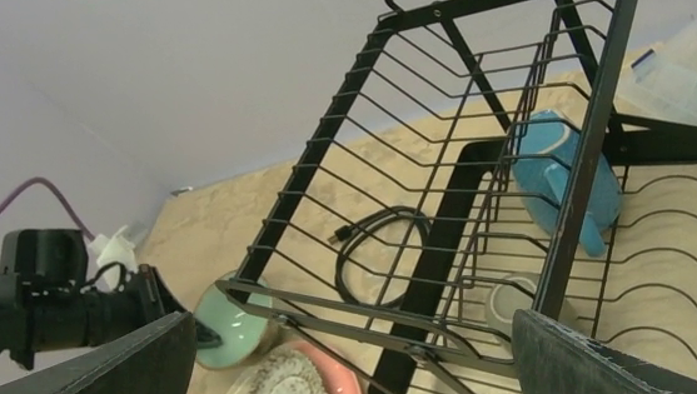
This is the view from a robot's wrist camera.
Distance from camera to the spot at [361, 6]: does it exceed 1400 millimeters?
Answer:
No
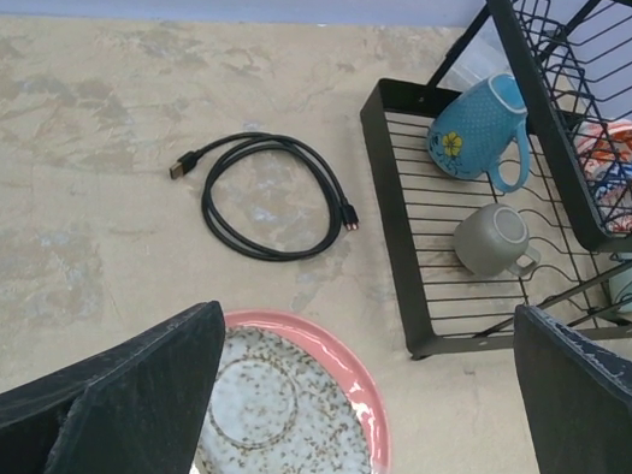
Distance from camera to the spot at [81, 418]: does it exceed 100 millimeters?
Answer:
No
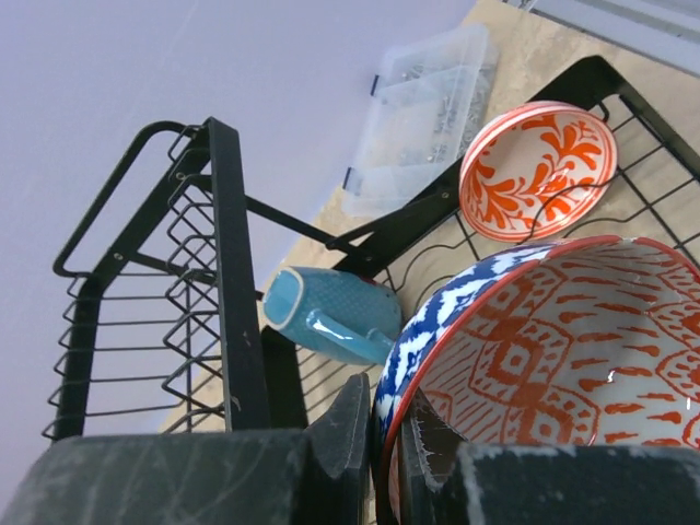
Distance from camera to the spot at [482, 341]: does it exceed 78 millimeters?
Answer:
Yes
